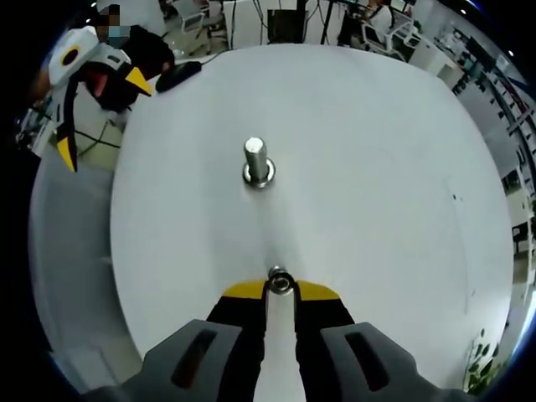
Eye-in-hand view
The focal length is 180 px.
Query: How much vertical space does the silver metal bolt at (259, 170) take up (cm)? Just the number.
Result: 6.7
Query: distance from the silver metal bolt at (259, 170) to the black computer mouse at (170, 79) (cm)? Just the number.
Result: 30.5
